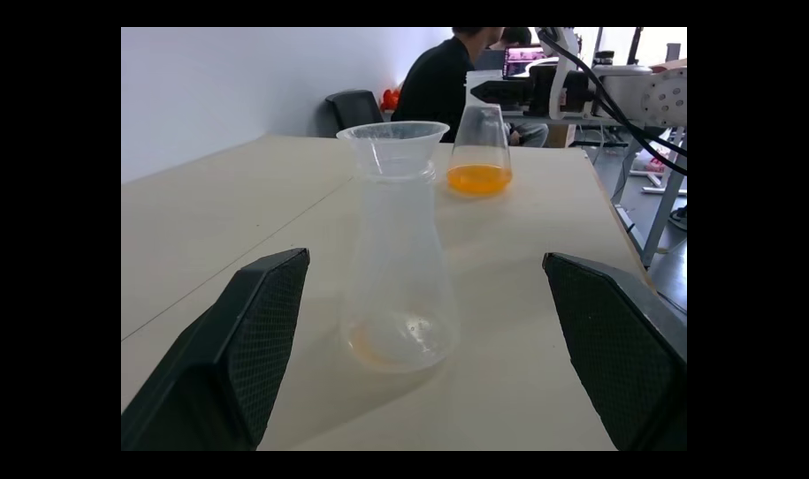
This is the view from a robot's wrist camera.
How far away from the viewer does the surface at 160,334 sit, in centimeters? 25.1
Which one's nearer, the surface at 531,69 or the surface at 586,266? surface at 586,266
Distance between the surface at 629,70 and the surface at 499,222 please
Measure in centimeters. 18.5
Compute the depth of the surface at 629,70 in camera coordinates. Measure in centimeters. 30.5
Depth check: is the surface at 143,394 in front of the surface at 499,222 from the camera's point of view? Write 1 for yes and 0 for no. 1
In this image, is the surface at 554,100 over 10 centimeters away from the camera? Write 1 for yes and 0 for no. 1
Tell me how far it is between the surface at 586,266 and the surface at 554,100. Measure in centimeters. 30.0
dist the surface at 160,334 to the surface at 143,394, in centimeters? 24.4
